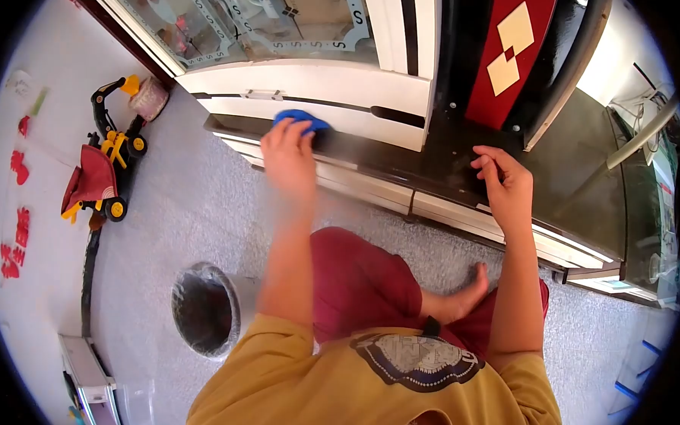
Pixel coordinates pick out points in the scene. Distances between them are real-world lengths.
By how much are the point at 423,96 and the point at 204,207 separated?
3.178 feet

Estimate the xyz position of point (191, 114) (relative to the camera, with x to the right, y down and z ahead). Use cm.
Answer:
(-91.7, -60.4, 114.5)

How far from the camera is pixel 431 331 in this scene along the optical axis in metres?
0.417

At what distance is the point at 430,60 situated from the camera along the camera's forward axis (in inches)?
7.42

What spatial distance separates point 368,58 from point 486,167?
21.7cm

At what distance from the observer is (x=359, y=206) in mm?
739

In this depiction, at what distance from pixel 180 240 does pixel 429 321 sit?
103.5 cm

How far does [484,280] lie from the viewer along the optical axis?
55.0 centimetres

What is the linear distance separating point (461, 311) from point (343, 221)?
1.487 ft

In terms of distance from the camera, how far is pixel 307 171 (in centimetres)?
36.0

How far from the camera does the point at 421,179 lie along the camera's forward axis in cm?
39.8

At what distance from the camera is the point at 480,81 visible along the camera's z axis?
252 mm

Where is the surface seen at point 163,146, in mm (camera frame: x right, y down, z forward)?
(-1136, -419, 1142)

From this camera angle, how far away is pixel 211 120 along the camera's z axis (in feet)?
1.759

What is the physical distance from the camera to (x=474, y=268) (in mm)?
617

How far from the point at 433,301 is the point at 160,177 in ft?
4.795

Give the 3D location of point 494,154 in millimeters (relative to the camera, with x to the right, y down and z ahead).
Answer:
(220, -81, 273)
